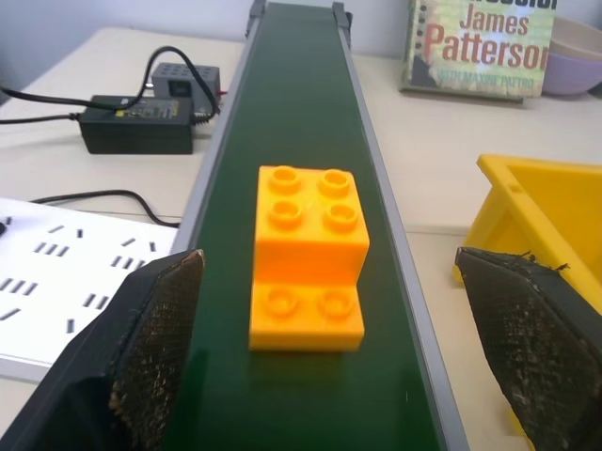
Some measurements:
real length of the block? 58 millimetres.
What is the depth value of the white sheet? 190 millimetres.
How far should the jaws open to grab the block? 31 millimetres.
What depth does the camera see the block at? 105 millimetres.
